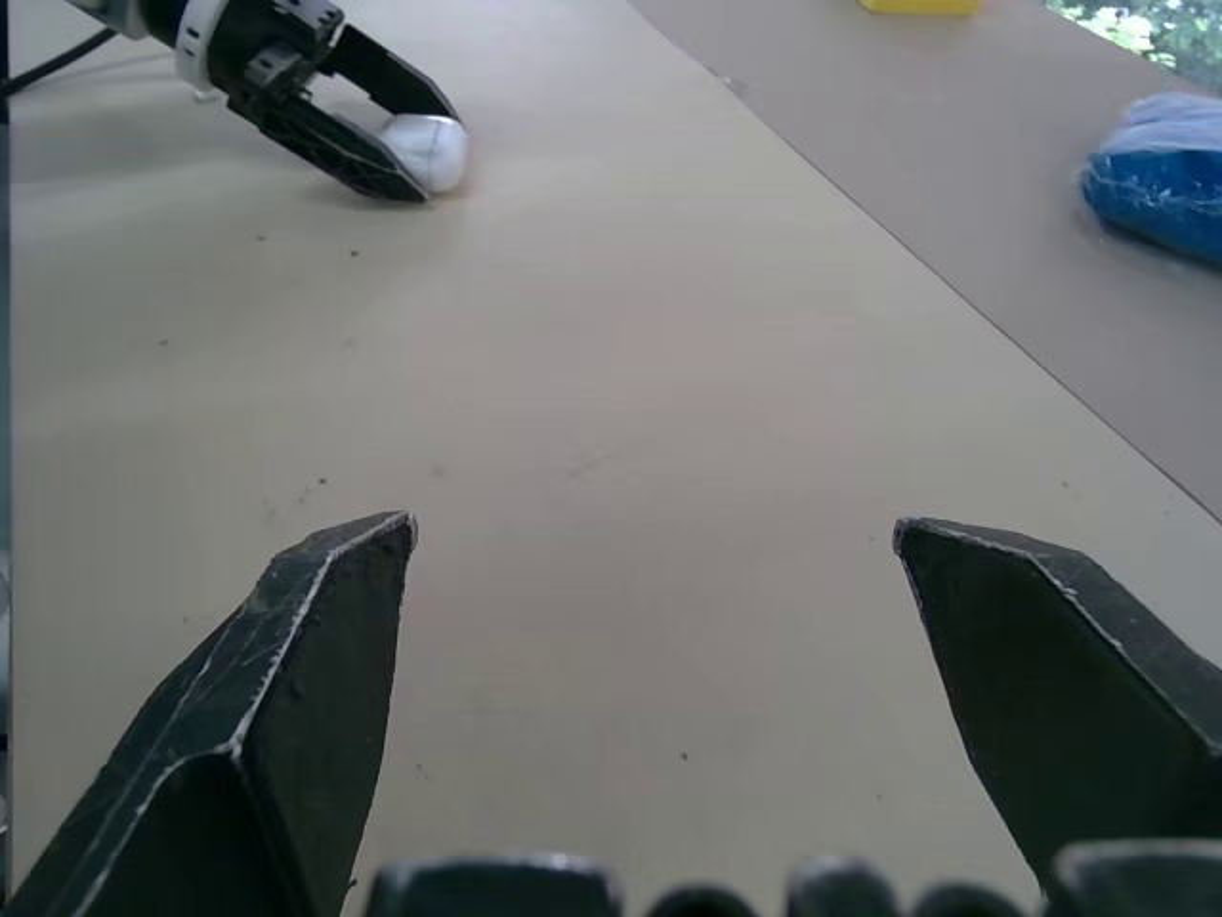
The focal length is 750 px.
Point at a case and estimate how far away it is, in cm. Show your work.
Position in the image: (434, 146)
Endpoints: (406, 115), (460, 179)
Span in pixels = sqrt((460 - 406)^2 + (179 - 115)^2) = 84 px
Physical span ≈ 4.3 cm
Distance from the camera = focal length * physical span / span in pixels = 750 * 4.3 / 84 = 38.4 cm
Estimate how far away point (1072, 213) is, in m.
0.425
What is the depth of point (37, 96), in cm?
37.6
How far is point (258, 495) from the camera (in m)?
0.236
